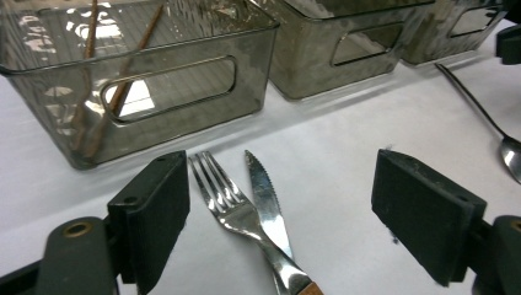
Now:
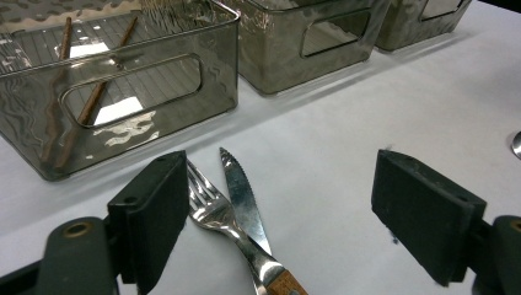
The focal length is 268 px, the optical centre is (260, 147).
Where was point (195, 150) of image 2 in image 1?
[220, 150]
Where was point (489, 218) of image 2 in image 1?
hidden
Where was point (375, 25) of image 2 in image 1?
[405, 38]
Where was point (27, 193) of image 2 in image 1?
[56, 180]
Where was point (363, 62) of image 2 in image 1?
[387, 73]
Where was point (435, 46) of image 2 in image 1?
[459, 63]
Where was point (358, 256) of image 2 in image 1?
[377, 272]
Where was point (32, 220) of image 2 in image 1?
[62, 208]
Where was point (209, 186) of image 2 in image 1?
[234, 188]
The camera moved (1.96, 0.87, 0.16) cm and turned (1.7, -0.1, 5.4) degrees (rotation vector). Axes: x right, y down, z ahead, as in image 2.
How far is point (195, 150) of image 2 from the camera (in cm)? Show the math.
In image 1: (220, 150)
Lens distortion: small
Without the rotation = (220, 150) rotated by (-1.7, 0.1, -5.4) degrees = (221, 162)
Parallax in x = 221 - 195 = 26 px
Pixels from centre = 221 - 260 = -39 px
Depth = (focal length · move right - pixels from centre · move ahead) / parallax = (268 · 1.96 - (-39) · 0.16) / 26 = (525.28 - (-6.24)) / 26 = 531.52 / 26 = 20.4 cm
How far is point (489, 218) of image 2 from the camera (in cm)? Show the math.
In image 1: hidden, so can't triangulate
Depth ≈ 17.0 cm
